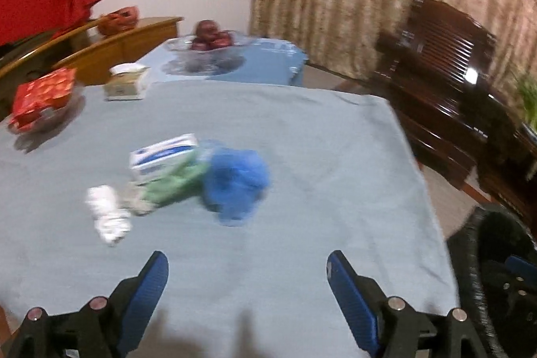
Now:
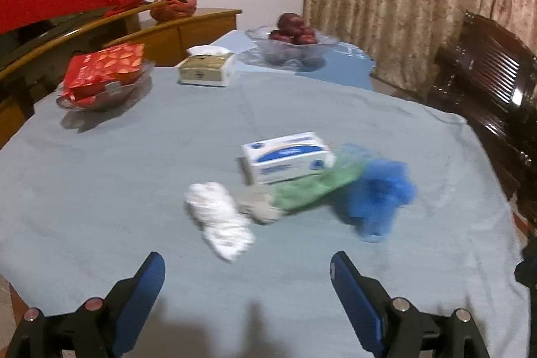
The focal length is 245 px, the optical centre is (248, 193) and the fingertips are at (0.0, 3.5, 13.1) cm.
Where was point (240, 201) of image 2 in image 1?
[124, 198]
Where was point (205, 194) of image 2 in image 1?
[95, 195]
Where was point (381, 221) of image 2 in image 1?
[236, 206]
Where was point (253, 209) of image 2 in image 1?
[131, 203]
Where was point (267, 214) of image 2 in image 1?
[140, 207]
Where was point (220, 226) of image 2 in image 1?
[104, 218]
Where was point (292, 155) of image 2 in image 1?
[165, 156]
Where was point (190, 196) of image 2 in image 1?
[86, 197]
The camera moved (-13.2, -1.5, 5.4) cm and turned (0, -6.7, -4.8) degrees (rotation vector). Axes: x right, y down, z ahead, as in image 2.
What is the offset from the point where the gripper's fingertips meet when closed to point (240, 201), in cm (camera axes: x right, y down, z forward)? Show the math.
Same point in image 1: (124, 198)
Lens distortion: too large to triangulate
Depth by eye ~ 28.7 cm
Right of the camera = (x - centre x) * depth / focal length = (240 - 248) * 28.7 / 245 = -0.9 cm
Down from the camera = (y - centre y) * depth / focal length = (201 - 193) * 28.7 / 245 = 0.9 cm
From the fingertips = (right, down, depth) - fingertips = (-0.9, 0.9, 28.7) - (0.0, 3.5, 13.1) = (-0.9, -2.6, 15.6) cm
Is that point where the fingertips would close? no
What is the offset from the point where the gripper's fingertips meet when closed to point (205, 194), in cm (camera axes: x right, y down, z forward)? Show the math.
Same point in image 1: (95, 195)
Lens distortion: too large to triangulate
Depth by eye ~ 26.2 cm
Right of the camera = (x - centre x) * depth / focal length = (205 - 248) * 26.2 / 245 = -4.6 cm
Down from the camera = (y - centre y) * depth / focal length = (194 - 193) * 26.2 / 245 = 0.1 cm
From the fingertips = (right, down, depth) - fingertips = (-4.6, 0.1, 26.2) - (0.0, 3.5, 13.1) = (-4.6, -3.4, 13.1) cm
Is that point where the fingertips would close? no
